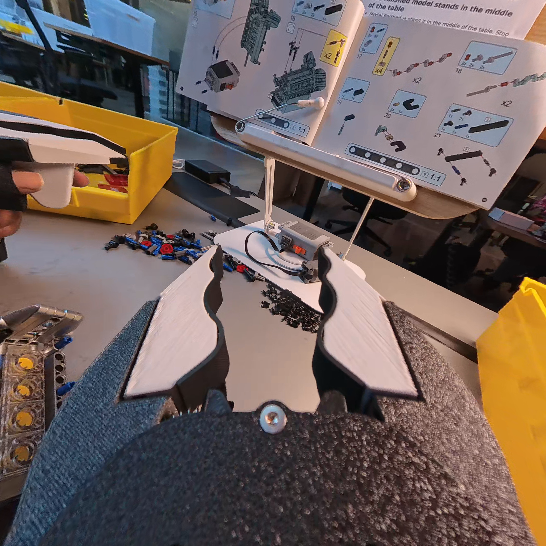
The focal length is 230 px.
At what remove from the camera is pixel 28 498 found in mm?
44

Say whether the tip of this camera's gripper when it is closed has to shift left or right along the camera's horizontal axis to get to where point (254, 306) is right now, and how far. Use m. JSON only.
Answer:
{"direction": "left", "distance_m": 0.022}

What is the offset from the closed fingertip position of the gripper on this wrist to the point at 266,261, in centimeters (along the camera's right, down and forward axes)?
(-1.0, -0.3, 19.2)

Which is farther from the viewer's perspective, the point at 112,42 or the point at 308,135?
the point at 112,42

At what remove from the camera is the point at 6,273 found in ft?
0.73

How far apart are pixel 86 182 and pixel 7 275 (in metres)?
0.12

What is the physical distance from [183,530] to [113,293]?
0.25 m

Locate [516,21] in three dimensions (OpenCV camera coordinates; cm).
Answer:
(19.7, -20.3, 18.5)

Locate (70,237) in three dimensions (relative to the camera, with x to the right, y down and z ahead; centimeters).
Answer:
(-25.4, -4.4, 28.9)

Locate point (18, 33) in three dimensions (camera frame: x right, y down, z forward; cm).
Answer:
(-347.0, -326.1, 311.8)

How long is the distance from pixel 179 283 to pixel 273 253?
0.877 ft

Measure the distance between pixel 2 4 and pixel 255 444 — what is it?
6.25 metres

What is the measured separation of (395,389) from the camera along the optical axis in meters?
0.06

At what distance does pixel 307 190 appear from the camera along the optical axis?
100.47 inches

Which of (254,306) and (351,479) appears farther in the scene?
(254,306)

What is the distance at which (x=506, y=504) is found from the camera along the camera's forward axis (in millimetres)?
43

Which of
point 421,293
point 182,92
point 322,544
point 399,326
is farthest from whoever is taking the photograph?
point 421,293

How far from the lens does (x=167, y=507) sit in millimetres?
40

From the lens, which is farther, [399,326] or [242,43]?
[242,43]

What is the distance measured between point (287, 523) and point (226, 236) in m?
0.36

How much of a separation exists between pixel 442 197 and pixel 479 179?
0.095ft

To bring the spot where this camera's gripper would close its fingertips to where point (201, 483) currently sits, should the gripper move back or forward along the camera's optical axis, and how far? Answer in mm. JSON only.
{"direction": "back", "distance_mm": 110}

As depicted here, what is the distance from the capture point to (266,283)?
0.31 metres

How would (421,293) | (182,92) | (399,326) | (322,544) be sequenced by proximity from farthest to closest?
(421,293) > (182,92) > (399,326) > (322,544)

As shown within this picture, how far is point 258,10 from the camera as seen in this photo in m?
0.23

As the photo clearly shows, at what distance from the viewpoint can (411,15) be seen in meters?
0.21

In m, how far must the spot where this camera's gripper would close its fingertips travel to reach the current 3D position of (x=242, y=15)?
0.27
